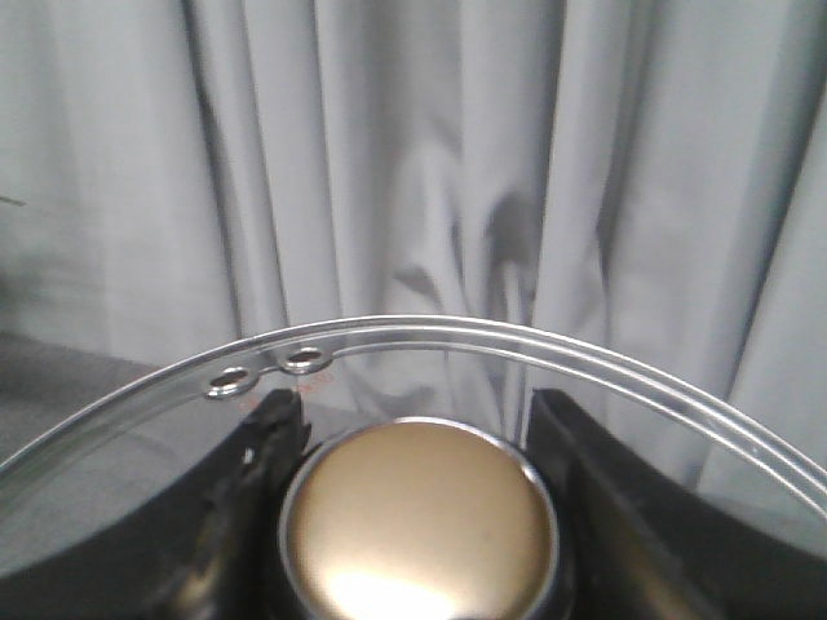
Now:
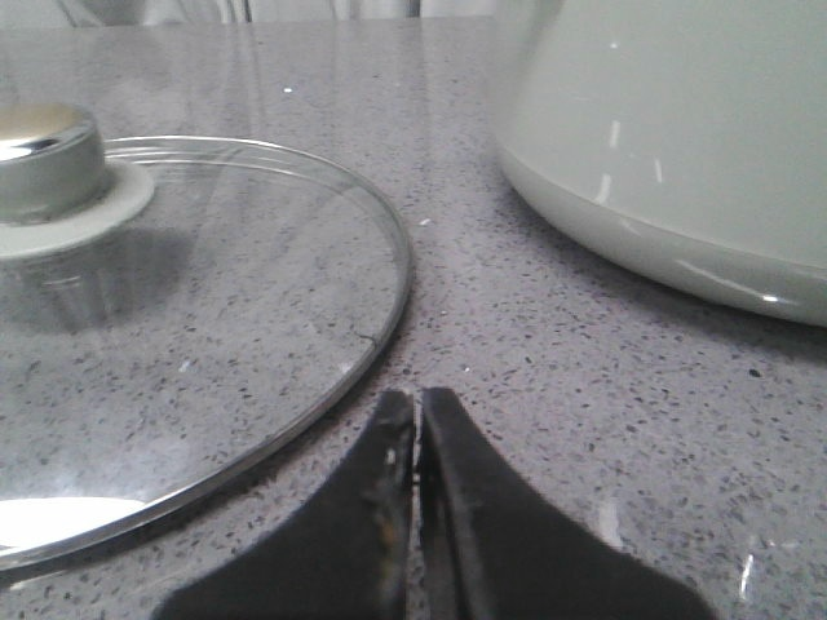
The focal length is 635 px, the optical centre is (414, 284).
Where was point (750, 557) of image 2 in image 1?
out of view
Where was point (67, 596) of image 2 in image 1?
out of view
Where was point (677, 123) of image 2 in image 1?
out of view
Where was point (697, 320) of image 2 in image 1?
out of view
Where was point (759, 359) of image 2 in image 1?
out of view
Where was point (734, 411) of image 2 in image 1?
out of view
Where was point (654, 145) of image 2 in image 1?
out of view
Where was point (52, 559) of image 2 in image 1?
out of view
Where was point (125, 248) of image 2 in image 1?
out of view
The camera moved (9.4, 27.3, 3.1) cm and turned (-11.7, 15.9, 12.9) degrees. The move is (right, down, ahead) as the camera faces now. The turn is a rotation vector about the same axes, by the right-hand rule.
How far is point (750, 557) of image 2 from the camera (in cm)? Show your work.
Same point in image 1: out of view, so can't triangulate
Estimated depth ≈ 14.8 cm
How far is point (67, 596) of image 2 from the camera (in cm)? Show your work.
Same point in image 1: out of view, so can't triangulate
Estimated depth ≈ 14.3 cm
